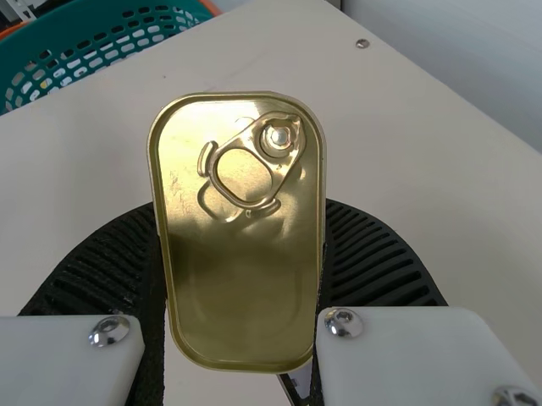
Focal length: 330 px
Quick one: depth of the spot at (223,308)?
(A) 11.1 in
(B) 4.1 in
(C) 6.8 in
(B) 4.1 in
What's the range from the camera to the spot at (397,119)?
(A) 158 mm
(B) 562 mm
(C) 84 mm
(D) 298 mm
(D) 298 mm
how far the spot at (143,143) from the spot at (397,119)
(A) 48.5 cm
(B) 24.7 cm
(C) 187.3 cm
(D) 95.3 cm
(B) 24.7 cm
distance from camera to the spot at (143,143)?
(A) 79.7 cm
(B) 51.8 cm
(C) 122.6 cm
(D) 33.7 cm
(D) 33.7 cm
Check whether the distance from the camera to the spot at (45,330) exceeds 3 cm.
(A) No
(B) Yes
(B) Yes
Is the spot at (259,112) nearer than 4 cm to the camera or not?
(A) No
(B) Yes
(A) No
